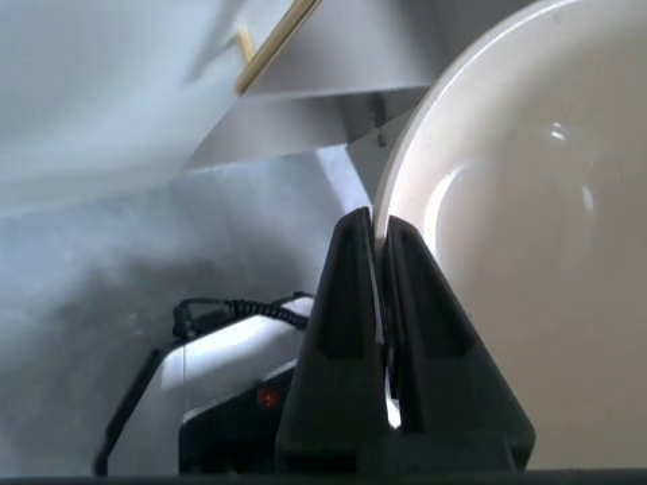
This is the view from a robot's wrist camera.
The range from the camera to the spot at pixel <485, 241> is 17 centimetres.
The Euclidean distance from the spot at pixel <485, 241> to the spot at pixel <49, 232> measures 77 centimetres.
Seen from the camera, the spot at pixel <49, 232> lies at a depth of 73 centimetres.
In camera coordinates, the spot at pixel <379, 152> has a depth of 84 centimetres.
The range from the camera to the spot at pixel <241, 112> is 79 centimetres.
